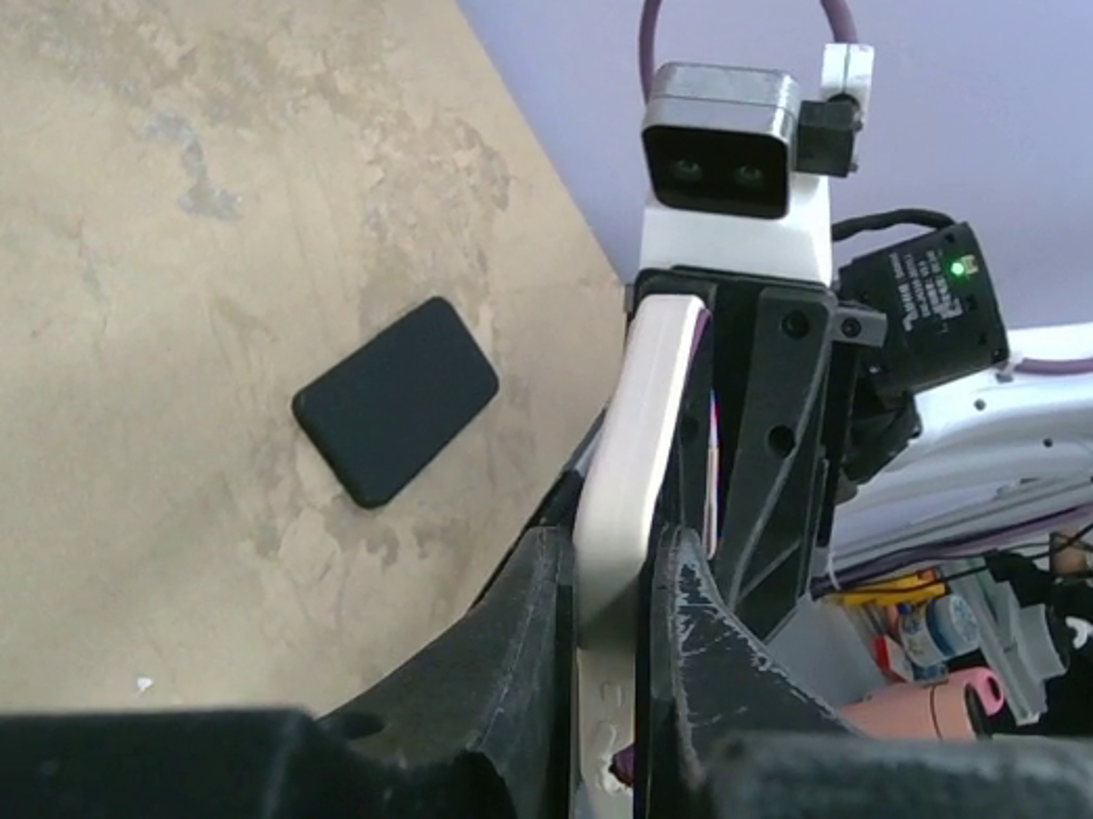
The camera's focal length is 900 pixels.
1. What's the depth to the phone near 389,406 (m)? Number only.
0.479
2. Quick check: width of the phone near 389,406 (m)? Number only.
0.070
